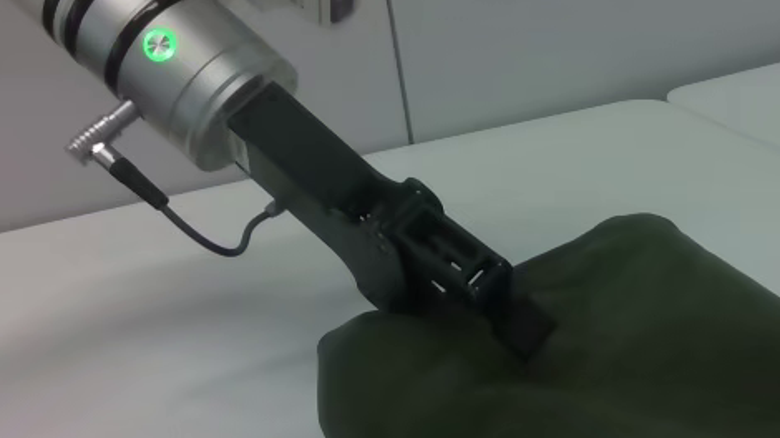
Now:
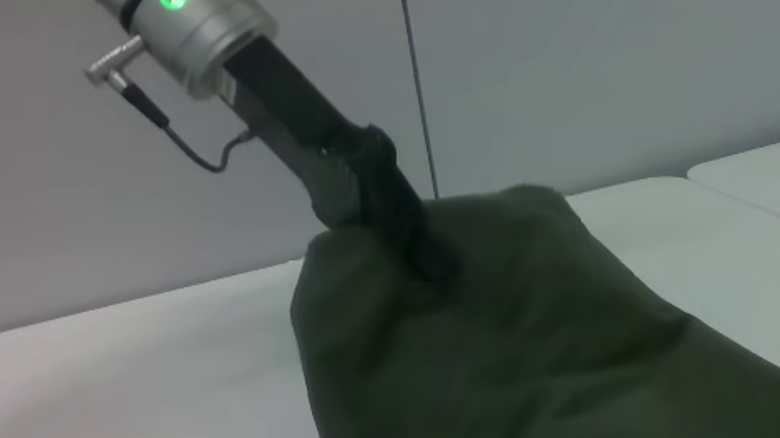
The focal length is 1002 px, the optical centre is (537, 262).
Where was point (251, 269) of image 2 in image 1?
[214, 189]
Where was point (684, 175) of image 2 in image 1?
[664, 97]
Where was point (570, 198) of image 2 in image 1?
[546, 120]
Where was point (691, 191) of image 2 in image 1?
[672, 115]
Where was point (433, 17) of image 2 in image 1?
out of view
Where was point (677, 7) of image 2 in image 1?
out of view
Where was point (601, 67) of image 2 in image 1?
out of view
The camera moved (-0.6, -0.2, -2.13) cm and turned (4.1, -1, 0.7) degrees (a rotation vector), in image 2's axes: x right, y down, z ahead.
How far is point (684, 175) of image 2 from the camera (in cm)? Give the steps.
In image 1: (664, 97)
Lens distortion: small
Without the rotation = (664, 97) rotated by (-4.1, 1, -0.7) degrees = (679, 168)
Parallax in y = 168 - 175 = -7 px, too small to triangulate
Estimated depth ~ 87.6 cm
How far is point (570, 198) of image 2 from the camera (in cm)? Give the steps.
In image 1: (546, 120)
Lens distortion: small
Without the rotation = (546, 120) rotated by (-4.1, 1, -0.7) degrees = (562, 192)
Parallax in x = 562 - 570 = -8 px, too small to triangulate
Estimated depth ~ 81.8 cm
